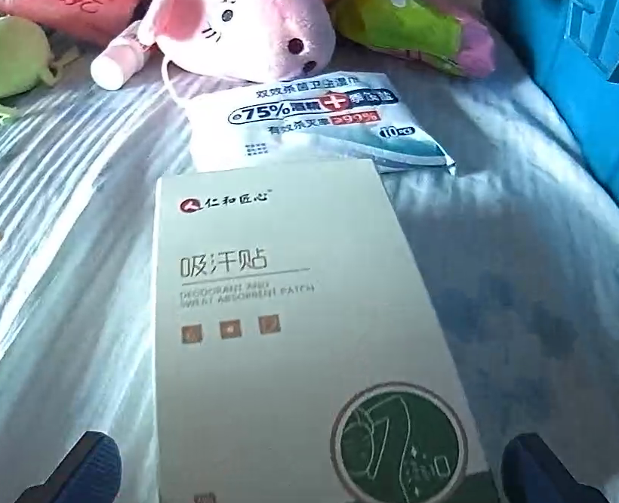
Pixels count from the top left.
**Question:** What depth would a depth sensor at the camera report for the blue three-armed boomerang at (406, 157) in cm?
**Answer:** not visible

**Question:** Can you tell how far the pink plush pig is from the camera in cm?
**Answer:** 22.6 cm

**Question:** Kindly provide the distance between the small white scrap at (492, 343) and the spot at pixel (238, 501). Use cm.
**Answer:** small white scrap not visible

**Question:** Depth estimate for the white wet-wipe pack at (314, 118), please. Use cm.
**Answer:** 21.5 cm

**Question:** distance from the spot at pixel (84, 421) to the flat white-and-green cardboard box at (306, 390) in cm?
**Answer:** 6.8 cm

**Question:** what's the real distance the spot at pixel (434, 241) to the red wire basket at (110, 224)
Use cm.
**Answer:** can't see any red wire basket

